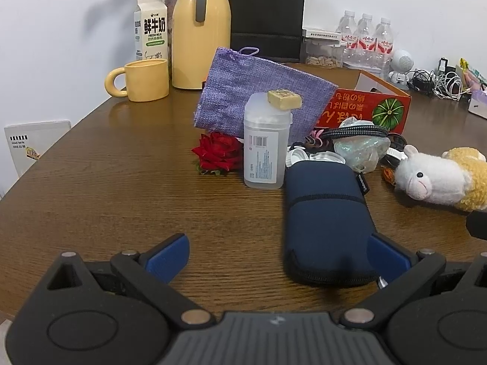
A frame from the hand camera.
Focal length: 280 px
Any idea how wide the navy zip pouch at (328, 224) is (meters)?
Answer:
Roughly 0.069 meters.
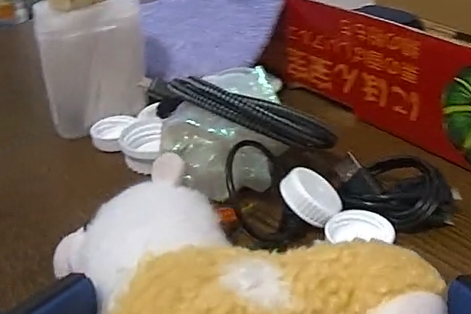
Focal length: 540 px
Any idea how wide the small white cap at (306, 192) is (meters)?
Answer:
Roughly 0.027 meters.
